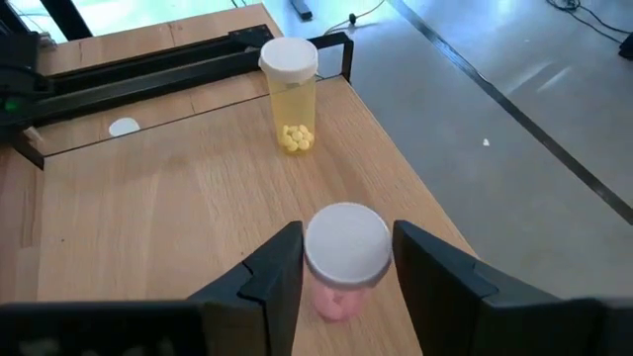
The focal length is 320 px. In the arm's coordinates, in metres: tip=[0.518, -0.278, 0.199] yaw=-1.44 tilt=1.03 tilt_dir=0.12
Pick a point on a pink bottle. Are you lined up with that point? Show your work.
Pink bottle: pixel (344, 262)
Spot straight below the gripper: (354, 232)
Error right in the picture ≈ -0.005 m
Error up in the picture ≈ -0.014 m
Picture right, in the arm's axes = (cos(yaw), sin(yaw)) = (cos(-1.44), sin(-1.44)) = (0.130, -0.991)
Picture up, in the arm's axes = (-sin(yaw), cos(yaw)) = (0.991, 0.130)
Move = error right × picture right + error up × picture up = -0.005 × (0.130, -0.991) + (-0.014) × (0.991, 0.130) = (-0.015, 0.003) m
Target = tip + move = (0.518, -0.278) + (-0.015, 0.003) = (0.503, -0.275) m
Length of the move = √((-0.015)² + 0.003²) = 0.015 m
Lined up (within 0.02 m)? 0.015 < 0.02, so yes
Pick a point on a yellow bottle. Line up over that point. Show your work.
Yellow bottle: pixel (290, 94)
Spot straight below the gripper: (354, 232)
Error right in the picture ≈ -0.027 m
Error up in the picture ≈ 0.079 m
Picture right, in the arm's axes = (cos(yaw), sin(yaw)) = (cos(-1.44), sin(-1.44)) = (0.130, -0.991)
Picture up, in the arm's axes = (-sin(yaw), cos(yaw)) = (0.991, 0.130)
Move = error right × picture right + error up × picture up = -0.027 × (0.130, -0.991) + 0.079 × (0.991, 0.130) = (0.075, 0.037) m
Target = tip + move = (0.518, -0.278) + (0.075, 0.037) = (0.593, -0.241) m
Length of the move = √(0.075² + 0.037²) = 0.084 m
Lined up before the move (within 0.02 m)? 0.084 ≥ 0.02, so no
